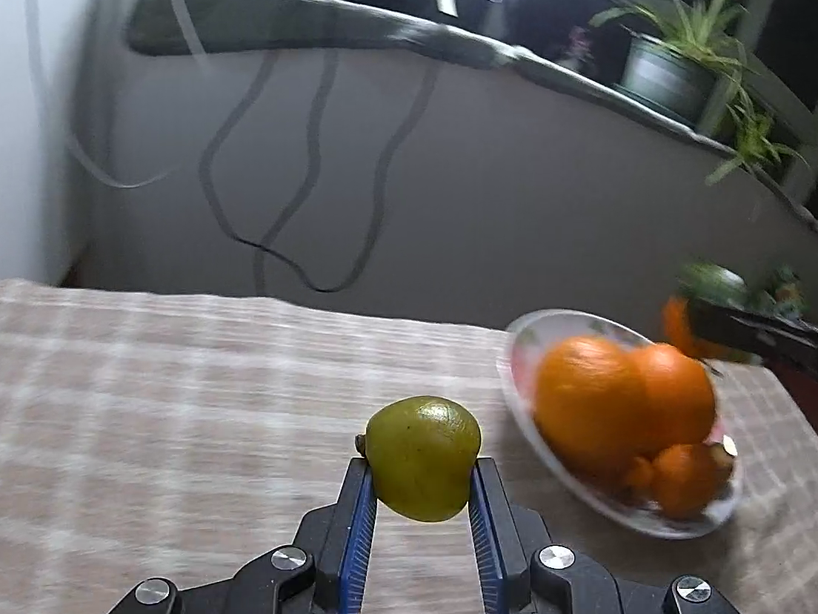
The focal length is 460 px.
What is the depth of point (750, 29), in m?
1.006
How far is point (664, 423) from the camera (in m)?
0.235
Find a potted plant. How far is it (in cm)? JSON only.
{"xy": [672, 73], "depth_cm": 51.4}
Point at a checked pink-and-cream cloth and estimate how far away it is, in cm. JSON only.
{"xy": [67, 449], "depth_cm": 16.2}
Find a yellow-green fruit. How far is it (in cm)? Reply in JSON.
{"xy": [421, 449], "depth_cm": 11.2}
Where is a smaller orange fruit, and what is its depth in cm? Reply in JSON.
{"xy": [688, 471], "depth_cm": 19.6}
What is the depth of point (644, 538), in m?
0.223
